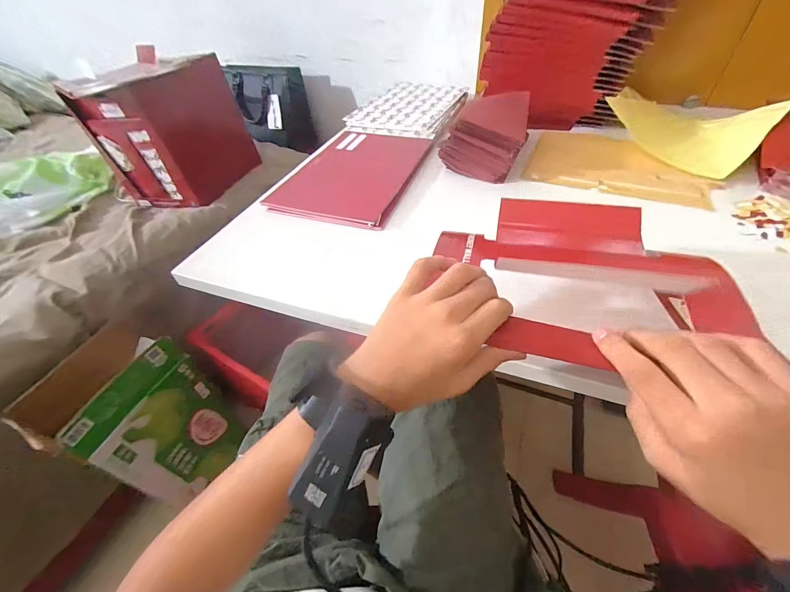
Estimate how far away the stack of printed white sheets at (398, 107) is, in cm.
69.1
